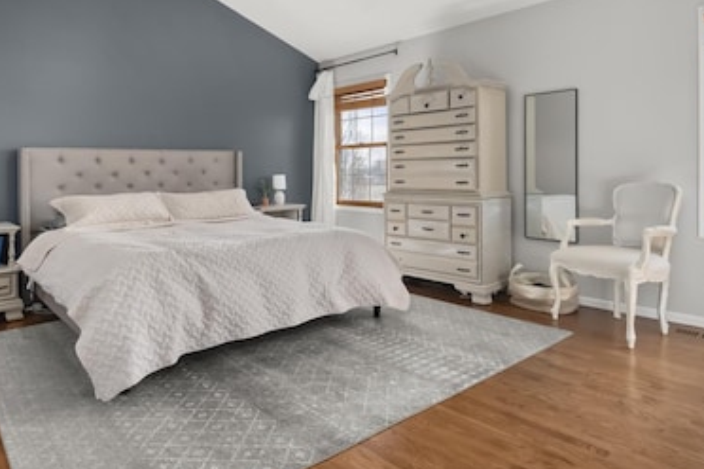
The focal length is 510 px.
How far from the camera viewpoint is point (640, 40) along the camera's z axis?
151 inches

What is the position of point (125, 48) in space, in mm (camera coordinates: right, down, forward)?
(-2090, -1717, 4328)

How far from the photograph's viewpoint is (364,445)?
7.17 ft

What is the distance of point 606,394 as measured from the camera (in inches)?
108

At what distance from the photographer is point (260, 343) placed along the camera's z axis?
3225 millimetres

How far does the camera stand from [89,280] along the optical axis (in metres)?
2.52

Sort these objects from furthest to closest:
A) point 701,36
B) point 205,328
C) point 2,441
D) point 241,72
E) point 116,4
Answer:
point 241,72 → point 116,4 → point 701,36 → point 205,328 → point 2,441

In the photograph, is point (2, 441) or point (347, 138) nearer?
point (2, 441)

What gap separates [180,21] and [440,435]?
4285 mm

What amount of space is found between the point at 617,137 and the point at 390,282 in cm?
207

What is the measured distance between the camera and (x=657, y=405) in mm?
2634

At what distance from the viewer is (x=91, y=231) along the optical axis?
341cm

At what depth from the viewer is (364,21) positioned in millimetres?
4972

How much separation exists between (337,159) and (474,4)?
2429 millimetres

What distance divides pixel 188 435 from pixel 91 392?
69 centimetres

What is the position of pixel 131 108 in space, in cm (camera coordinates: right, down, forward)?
(-207, -118, 446)

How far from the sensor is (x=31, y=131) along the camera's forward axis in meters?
3.89

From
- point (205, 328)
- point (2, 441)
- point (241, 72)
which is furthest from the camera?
point (241, 72)

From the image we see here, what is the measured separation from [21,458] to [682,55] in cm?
443

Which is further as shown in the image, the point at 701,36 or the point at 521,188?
the point at 521,188

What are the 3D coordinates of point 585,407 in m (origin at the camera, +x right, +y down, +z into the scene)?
(1.03, 0.76, 2.59)

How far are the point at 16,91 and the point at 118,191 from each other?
3.81 ft

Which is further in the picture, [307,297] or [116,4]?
[116,4]
